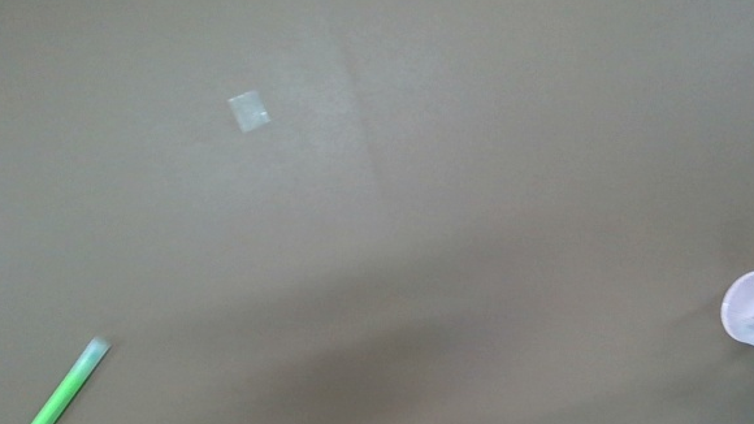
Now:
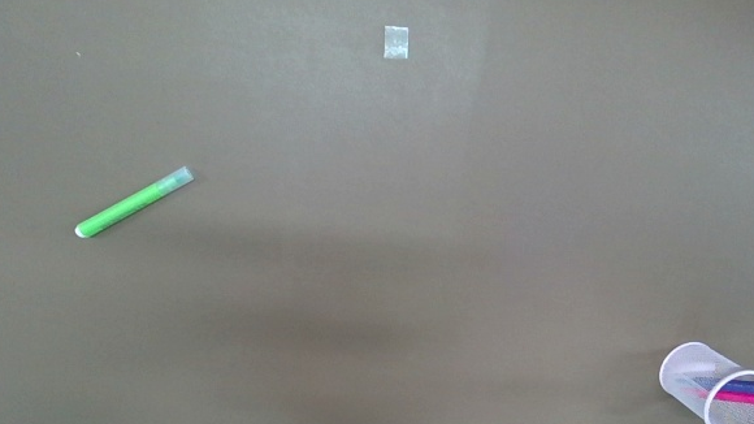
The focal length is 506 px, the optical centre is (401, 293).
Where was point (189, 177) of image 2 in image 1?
[103, 348]
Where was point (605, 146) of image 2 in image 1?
[533, 109]
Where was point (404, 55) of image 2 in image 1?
[264, 119]
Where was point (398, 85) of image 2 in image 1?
[273, 153]
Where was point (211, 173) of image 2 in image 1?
[125, 333]
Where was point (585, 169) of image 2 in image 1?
[524, 144]
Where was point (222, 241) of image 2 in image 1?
[169, 396]
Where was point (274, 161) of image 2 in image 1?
[183, 292]
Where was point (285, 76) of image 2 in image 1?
[151, 200]
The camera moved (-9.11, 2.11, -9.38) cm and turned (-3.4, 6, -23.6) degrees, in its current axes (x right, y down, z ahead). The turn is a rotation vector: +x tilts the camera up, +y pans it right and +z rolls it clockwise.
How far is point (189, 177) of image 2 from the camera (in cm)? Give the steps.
Match in image 1: (103, 348)
Lens distortion: small
With the camera's turn undone = (103, 348) rotated by (3.4, -6, 23.6) degrees = (37, 177)
Disparity in x = 37 − 189 = -152 px
Pixels from centre = 37 − 401 = -364 px
Depth = (focal length × move right − pixels from centre × move ahead) ÷ disparity = (506 × (-9.11) − (-364) × (-9.38)) ÷ (-152) = (-4609.66 − 3414.32) ÷ (-152) = -8023.98 ÷ (-152) = 52.8 cm
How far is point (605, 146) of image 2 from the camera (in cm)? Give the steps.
Match in image 1: (533, 109)
Lens distortion: small
With the camera's turn undone = (533, 109) rotated by (3.4, -6, 23.6) degrees = (549, 139)
Disparity in x = 549 − 605 = -56 px
Pixels from centre = 549 − 401 = 148 px
Depth = (focal length × move right − pixels from centre × move ahead) ÷ disparity = (506 × (-9.11) − 148 × (-9.38)) ÷ (-56) = (-4609.66 − (-1388.24)) ÷ (-56) = -3221.42 ÷ (-56) = 57.5 cm
